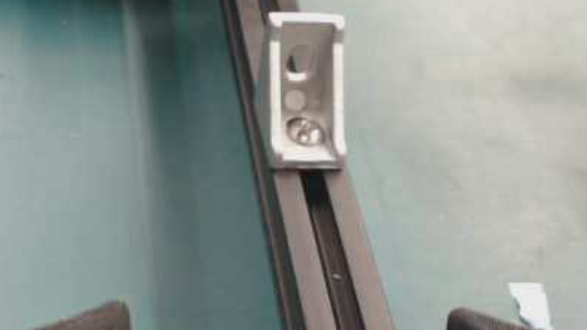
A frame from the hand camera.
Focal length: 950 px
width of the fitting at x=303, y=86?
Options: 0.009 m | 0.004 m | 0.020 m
0.020 m
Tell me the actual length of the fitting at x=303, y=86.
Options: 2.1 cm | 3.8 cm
3.8 cm
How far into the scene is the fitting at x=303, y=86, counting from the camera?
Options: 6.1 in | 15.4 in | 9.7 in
9.7 in
